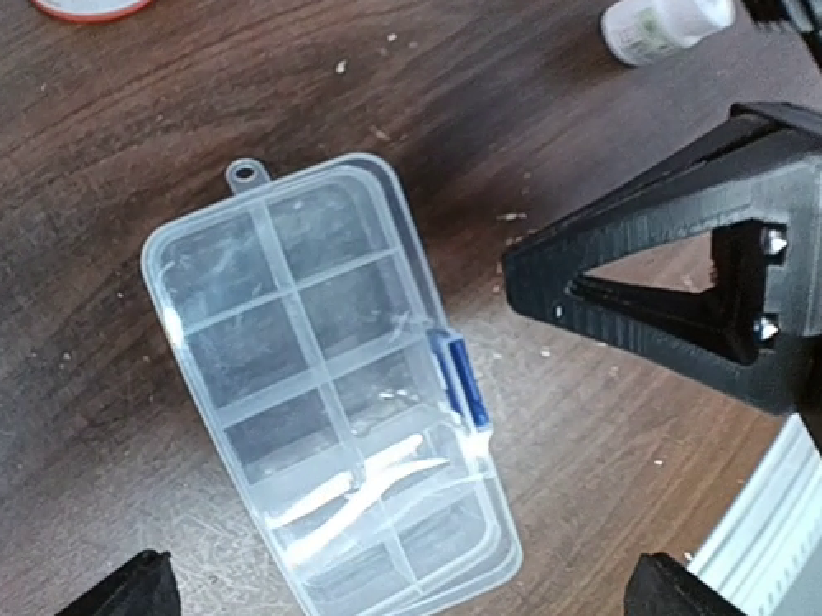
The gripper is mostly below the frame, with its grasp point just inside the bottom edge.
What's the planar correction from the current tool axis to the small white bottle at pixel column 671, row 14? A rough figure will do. right 10 centimetres / up 12 centimetres
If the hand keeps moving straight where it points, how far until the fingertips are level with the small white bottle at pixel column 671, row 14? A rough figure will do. 14 centimetres
